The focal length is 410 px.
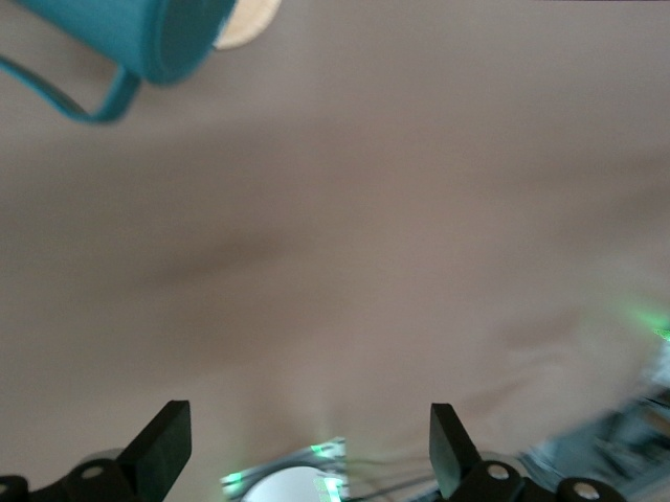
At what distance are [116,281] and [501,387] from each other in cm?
70.2

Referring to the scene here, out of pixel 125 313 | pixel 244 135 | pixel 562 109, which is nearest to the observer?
pixel 244 135

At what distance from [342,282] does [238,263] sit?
0.467ft

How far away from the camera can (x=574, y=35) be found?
0.52 m

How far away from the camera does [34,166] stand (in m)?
0.36

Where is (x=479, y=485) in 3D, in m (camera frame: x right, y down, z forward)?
(0.035, 0.056, 0.098)

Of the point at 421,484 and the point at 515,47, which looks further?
the point at 421,484

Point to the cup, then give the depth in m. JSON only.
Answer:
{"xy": [141, 31], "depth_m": 0.228}

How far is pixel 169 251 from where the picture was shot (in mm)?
435

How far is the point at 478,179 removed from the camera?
554 millimetres

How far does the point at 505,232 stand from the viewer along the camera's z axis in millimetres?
617

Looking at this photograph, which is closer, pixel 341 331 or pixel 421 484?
pixel 341 331

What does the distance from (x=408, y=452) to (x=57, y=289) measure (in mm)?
641

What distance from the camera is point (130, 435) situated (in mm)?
511

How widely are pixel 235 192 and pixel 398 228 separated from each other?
0.22 m

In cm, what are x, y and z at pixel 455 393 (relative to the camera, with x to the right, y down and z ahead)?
(21.5, 25.4, 74.0)

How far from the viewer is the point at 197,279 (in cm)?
46.1

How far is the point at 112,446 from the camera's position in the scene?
0.51 meters
